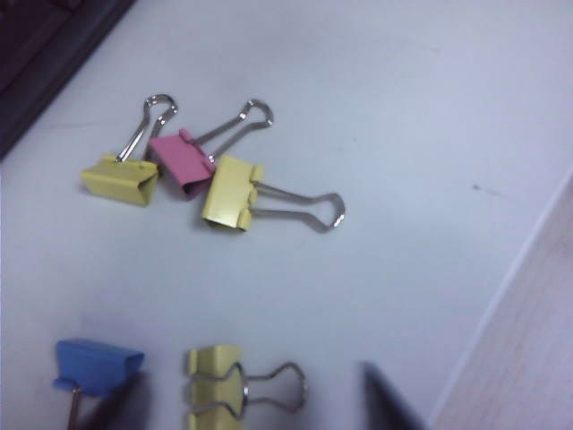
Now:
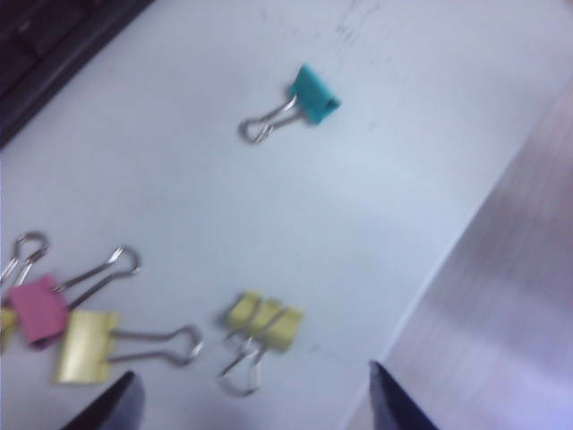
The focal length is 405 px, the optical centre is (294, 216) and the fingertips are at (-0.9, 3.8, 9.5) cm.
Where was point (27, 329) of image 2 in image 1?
[175, 174]
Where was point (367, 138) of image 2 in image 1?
out of view
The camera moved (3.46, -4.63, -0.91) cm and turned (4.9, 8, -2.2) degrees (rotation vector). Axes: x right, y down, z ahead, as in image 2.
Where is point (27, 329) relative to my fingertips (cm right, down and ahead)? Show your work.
Match in image 1: (175, 174)
Lens distortion: small
Without the rotation = (175, 174) rotated by (-4.9, -8, 2.2) degrees = (113, 202)
Parallax in y = 202 - 329 = -127 px
Pixels from centre = 202 - 216 = -14 px
Depth = (focal length * move down - pixels from centre * move ahead) / parallax = (405 * (-4.63) - (-14) * (-0.91)) / (-127) = (-1875.15 - 12.74) / (-127) = -1887.89 / (-127) = 14.9 cm
Right of the camera = (x - centre x) * depth / focal length = (27 - 294) * 14.9 / 405 = -9.8 cm
Down from the camera = (y - centre y) * depth / focal length = (329 - 216) * 14.9 / 405 = 4.2 cm
Offset = (right, down, depth) - fingertips = (-9.8, 4.2, 14.9) - (-0.9, 3.8, 9.5) = (-8.9, 0.4, 5.4) cm
Is that point where the fingertips would close? no
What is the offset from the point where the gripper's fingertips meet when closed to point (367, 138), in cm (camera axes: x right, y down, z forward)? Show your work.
Match in image 1: out of view, so can't triangulate
Estimated depth ≈ 19.8 cm
Right of the camera = (x - centre x) * depth / focal length = (367 - 294) * 19.8 / 405 = 3.6 cm
Down from the camera = (y - centre y) * depth / focal length = (138 - 216) * 19.8 / 405 = -3.8 cm
Offset = (right, down, depth) - fingertips = (3.6, -3.8, 19.8) - (-0.9, 3.8, 9.5) = (4.5, -7.6, 10.3) cm
Is that point where the fingertips would close? no
